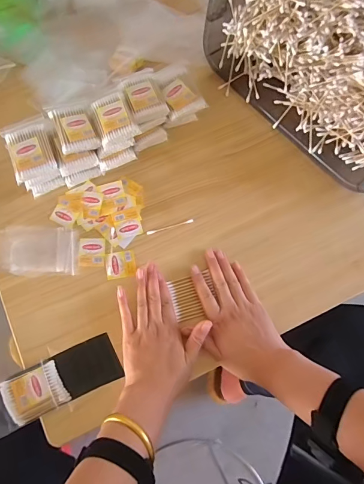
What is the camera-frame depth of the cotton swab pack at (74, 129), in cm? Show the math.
Edge pixels: (65, 105), (83, 152)
Physical size across the view ≈ 7.3 cm
Size in the image = sqrt((83 - 65)^2 + (152 - 105)^2) = 50 px
Focal length ≈ 350 px
Distance = focal length * physical size / size in the image = 350 * 7.3 / 50 = 51.1 cm
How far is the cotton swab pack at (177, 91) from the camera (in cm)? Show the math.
Edge pixels: (171, 64), (188, 122)
Physical size across the view ≈ 9.2 cm
Size in the image = sqrt((188 - 171)^2 + (122 - 64)^2) = 60 px
Distance = focal length * physical size / size in the image = 350 * 9.2 / 60 = 53.7 cm
